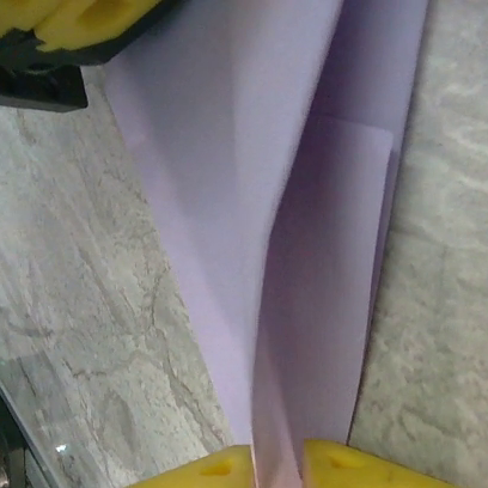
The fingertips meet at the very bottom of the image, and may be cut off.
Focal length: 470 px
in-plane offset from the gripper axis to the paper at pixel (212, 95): 2 cm left; 7 cm up
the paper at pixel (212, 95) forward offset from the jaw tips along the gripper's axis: 4 cm
